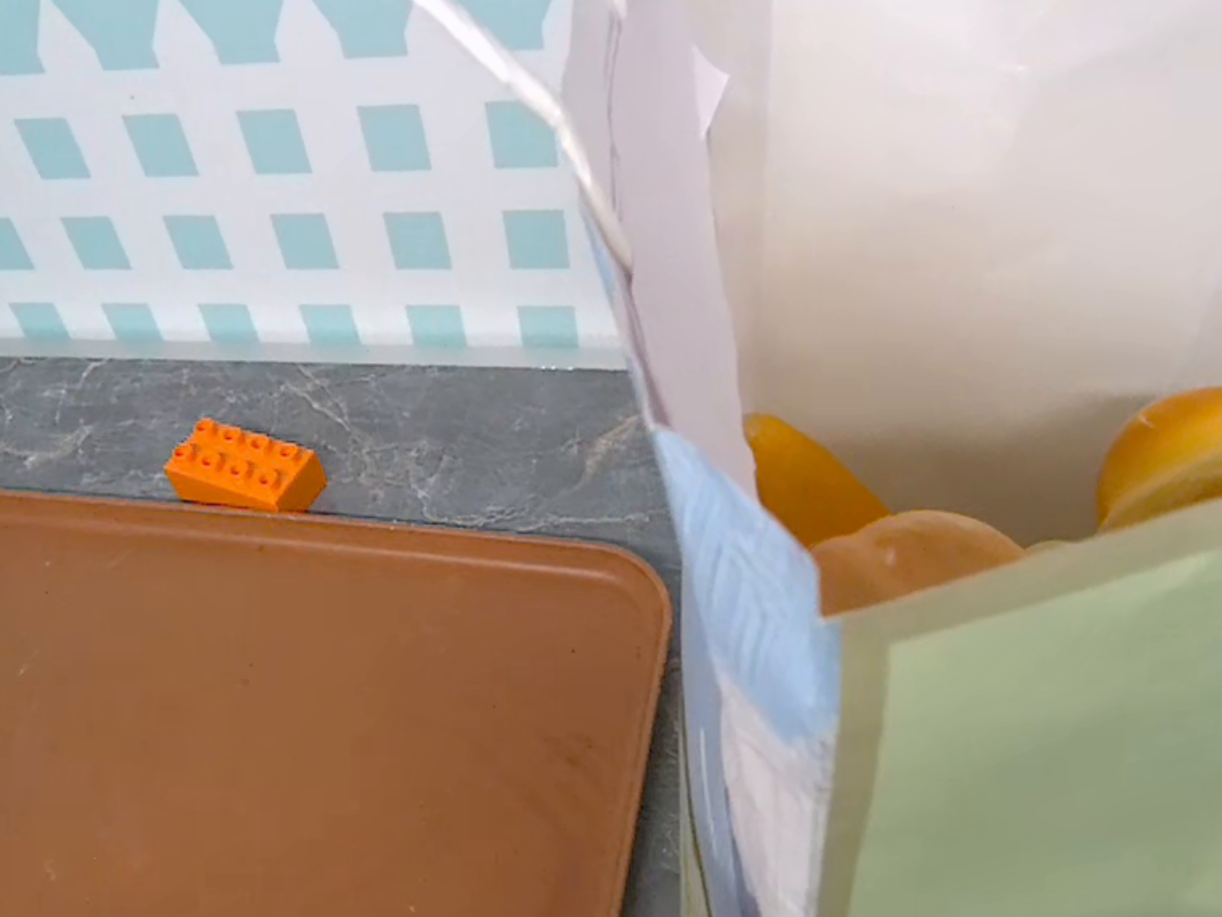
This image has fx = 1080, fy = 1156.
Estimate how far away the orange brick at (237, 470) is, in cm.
50.0
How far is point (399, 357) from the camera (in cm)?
57.8
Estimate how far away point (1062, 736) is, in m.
0.099
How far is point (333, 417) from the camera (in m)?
0.514
